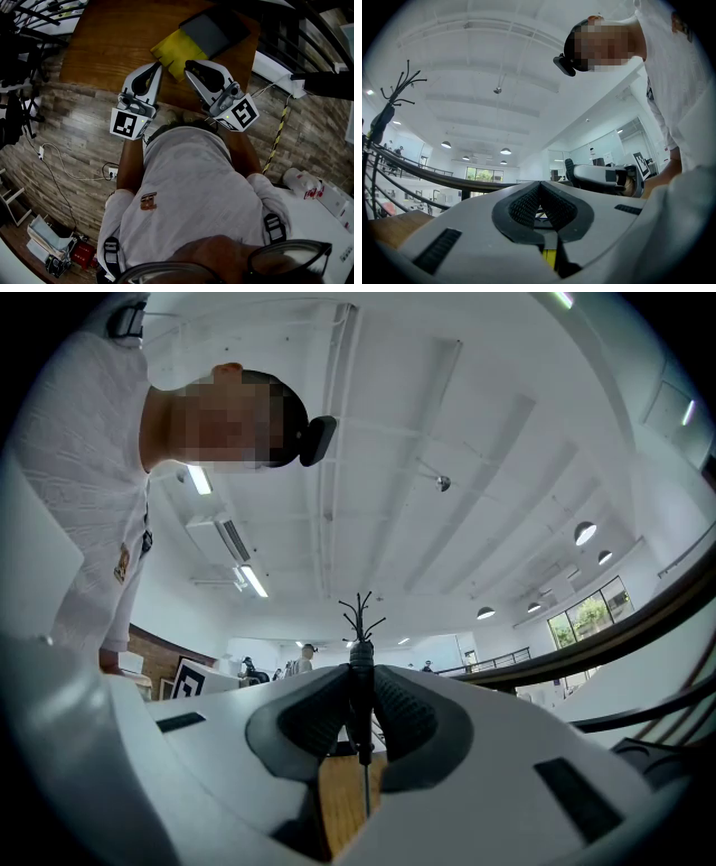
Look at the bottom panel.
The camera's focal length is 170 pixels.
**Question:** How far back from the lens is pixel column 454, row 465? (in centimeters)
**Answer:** 245.7 cm

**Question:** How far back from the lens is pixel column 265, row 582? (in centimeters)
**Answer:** 433.9 cm

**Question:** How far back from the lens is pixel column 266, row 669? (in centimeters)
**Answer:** 522.5 cm

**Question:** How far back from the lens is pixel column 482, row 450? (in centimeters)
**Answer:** 213.7 cm

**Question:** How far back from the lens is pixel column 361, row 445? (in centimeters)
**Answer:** 219.6 cm

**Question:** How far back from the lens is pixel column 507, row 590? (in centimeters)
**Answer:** 586.8 cm

